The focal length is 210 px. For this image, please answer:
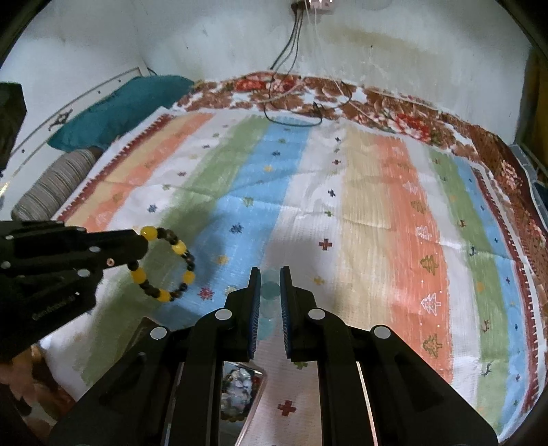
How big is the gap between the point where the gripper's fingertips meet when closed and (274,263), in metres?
0.166

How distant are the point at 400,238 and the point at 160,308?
386 millimetres

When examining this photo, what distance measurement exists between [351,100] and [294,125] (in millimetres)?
308

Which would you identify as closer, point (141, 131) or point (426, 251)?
point (426, 251)

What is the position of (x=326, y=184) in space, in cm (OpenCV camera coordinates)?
(10.3, -7.8, 39.4)

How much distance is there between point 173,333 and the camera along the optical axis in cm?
6.7

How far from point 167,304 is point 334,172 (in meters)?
0.391

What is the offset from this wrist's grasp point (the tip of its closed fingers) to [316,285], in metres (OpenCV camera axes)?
(0.056, 0.044, 0.140)

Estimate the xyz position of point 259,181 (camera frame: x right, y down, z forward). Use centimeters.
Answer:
(-2.8, -8.5, 41.1)

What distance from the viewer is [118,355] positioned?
7.28 inches

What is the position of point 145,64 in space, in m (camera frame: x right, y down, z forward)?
(-0.748, -0.936, 0.791)

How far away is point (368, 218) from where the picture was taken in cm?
33.9

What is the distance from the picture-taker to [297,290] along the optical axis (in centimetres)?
9.9

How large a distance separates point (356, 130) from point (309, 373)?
2.031 feet

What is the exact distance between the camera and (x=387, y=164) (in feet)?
1.487

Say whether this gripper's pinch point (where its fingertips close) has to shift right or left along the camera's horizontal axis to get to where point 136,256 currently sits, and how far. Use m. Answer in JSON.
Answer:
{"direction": "left", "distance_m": 0.099}

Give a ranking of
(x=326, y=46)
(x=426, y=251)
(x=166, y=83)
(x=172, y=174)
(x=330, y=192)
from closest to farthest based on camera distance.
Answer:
(x=426, y=251), (x=330, y=192), (x=172, y=174), (x=326, y=46), (x=166, y=83)

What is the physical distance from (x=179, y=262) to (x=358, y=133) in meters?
0.570

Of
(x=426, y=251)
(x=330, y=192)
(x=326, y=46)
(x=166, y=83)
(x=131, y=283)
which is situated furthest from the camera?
(x=166, y=83)

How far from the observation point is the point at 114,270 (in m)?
0.274

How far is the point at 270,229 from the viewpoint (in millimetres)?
332

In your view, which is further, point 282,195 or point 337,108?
point 337,108

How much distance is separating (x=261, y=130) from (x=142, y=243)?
0.510 m

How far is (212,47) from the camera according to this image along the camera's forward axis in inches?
28.01

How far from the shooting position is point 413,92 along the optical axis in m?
0.629

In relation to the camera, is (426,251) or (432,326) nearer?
(432,326)

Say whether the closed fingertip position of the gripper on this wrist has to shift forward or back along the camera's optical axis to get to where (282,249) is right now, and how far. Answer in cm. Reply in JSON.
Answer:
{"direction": "forward", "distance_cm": 17.8}
